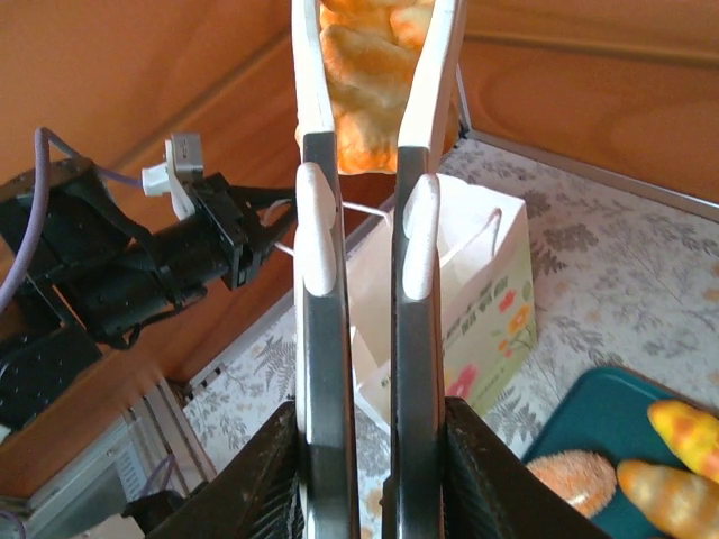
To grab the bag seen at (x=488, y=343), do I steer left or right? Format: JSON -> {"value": "right"}
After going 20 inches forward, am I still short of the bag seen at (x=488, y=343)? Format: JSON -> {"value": false}
